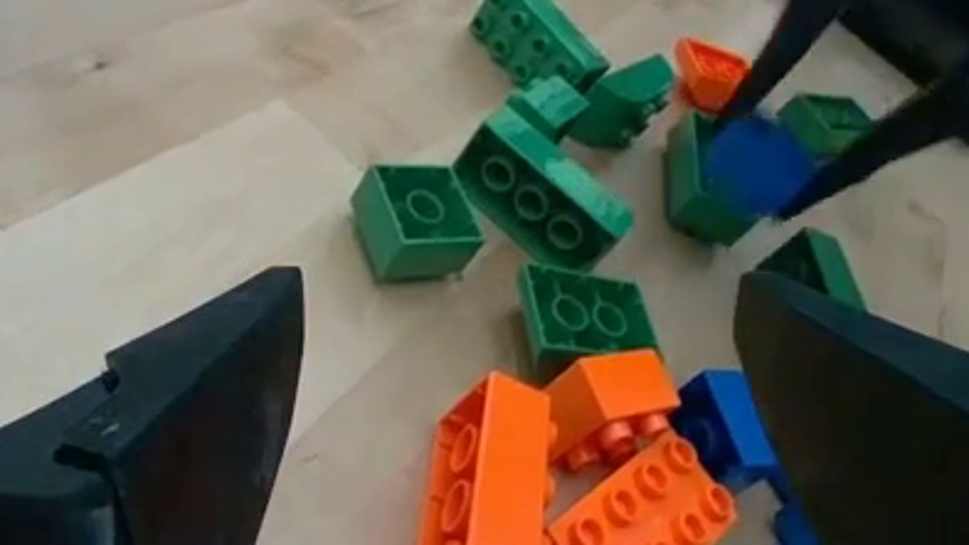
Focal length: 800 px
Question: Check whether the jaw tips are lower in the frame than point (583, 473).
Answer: no

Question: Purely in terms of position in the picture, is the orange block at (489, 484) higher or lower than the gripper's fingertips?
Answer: lower

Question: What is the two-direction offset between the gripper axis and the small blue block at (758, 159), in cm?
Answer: 9.9 cm to the right, 3.4 cm down

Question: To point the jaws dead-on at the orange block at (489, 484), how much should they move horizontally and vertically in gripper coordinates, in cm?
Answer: 0.1 cm to the right, 8.0 cm down

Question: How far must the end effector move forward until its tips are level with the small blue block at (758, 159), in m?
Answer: 0.167 m

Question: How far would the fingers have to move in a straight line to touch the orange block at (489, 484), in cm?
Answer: 9.9 cm

